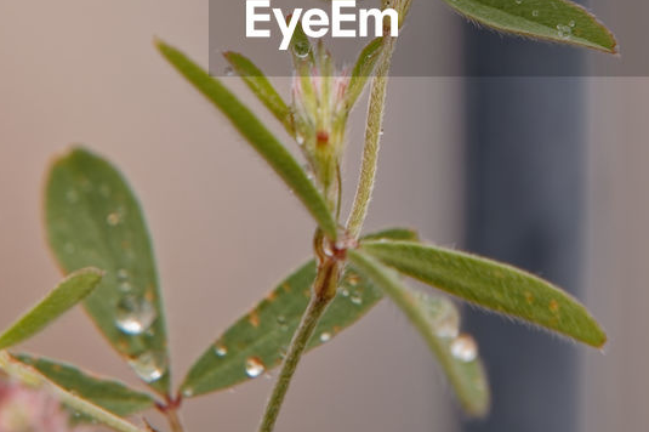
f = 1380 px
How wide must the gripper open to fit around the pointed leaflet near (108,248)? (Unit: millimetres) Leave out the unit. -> 5
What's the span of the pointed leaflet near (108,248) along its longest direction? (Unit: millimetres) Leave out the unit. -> 16
